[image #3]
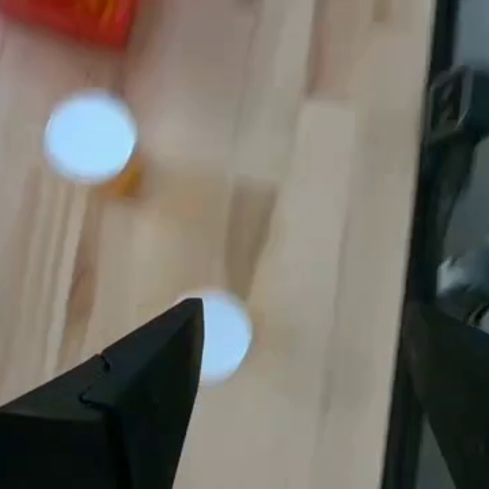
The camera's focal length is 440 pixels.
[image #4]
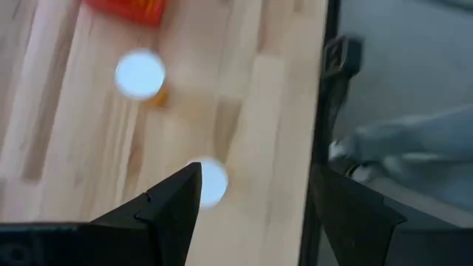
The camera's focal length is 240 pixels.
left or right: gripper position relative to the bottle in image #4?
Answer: right
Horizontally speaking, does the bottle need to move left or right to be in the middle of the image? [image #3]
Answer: right
